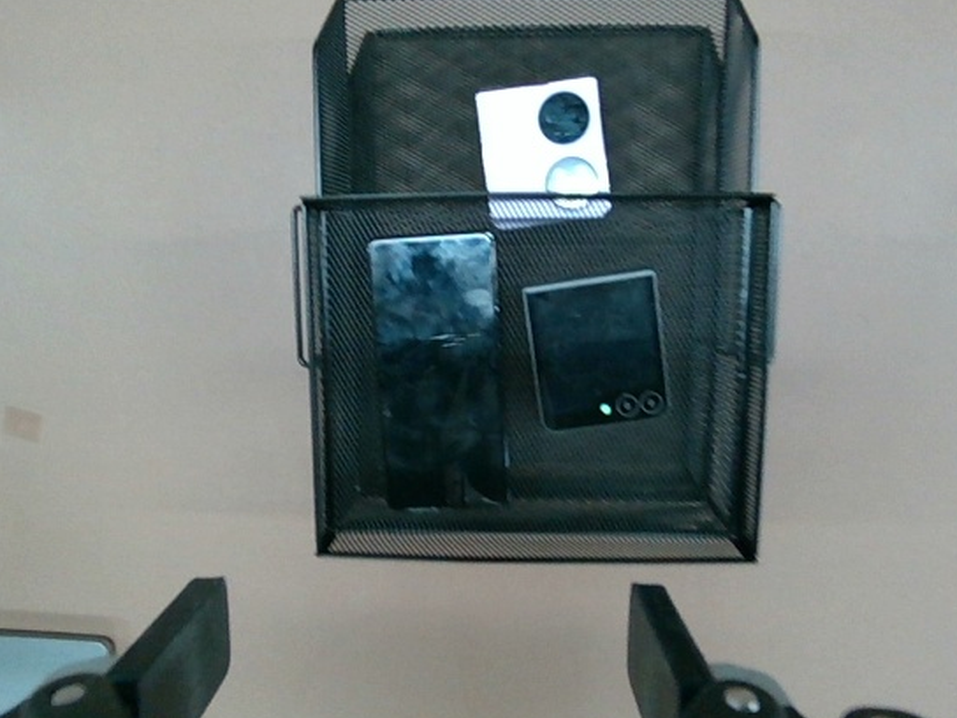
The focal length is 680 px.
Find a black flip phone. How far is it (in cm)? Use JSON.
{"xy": [595, 349], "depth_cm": 38.5}
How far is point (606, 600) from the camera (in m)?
0.54
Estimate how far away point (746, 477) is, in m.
0.38
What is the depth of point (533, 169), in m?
0.42
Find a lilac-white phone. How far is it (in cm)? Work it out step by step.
Pixel: (544, 145)
Opposite edges: (482, 161), (604, 145)
Apparent span = √((604 − 482)² + (161 − 145)²) = 123 px
True span ≈ 7.6 cm
Distance = focal length × true span ÷ apparent span = 680 × 7.6 ÷ 123 = 42.0 cm
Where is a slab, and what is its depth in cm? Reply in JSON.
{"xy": [435, 370], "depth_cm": 41.3}
